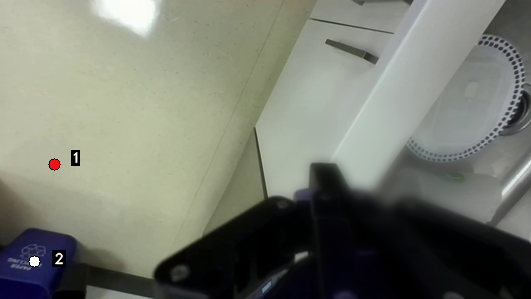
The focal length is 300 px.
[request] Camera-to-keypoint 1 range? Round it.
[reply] 138cm
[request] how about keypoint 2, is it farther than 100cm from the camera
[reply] yes
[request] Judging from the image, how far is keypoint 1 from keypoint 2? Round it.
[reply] 43cm
